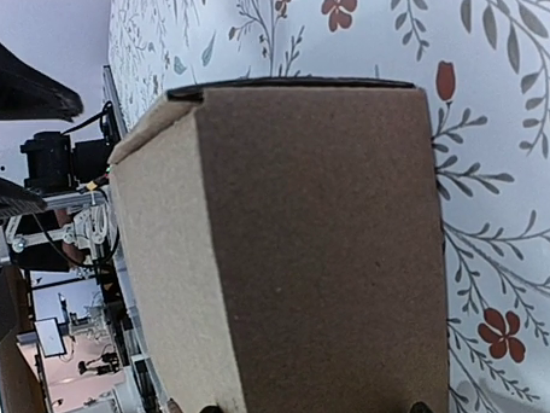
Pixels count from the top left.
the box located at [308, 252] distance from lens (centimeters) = 8
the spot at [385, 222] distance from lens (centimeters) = 8
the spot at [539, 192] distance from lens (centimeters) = 7
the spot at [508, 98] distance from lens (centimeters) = 7
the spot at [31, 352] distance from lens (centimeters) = 354
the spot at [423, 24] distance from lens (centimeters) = 9
